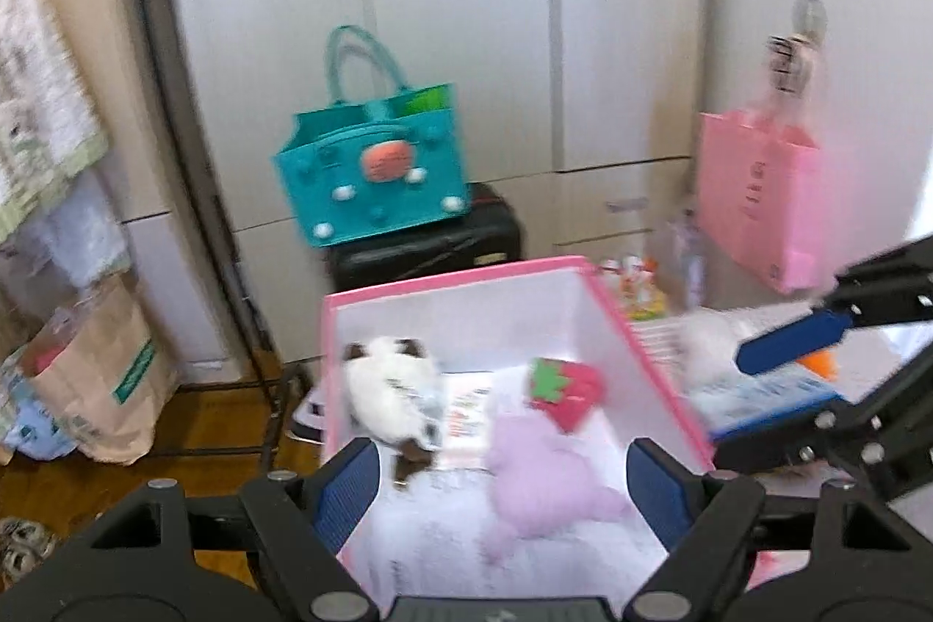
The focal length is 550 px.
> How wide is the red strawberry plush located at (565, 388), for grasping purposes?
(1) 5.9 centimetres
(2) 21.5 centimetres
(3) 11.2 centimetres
(1) 5.9 centimetres
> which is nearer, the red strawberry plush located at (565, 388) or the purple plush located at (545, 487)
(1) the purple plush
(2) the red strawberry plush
(1) the purple plush
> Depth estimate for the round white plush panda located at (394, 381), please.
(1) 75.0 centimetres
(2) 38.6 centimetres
(2) 38.6 centimetres
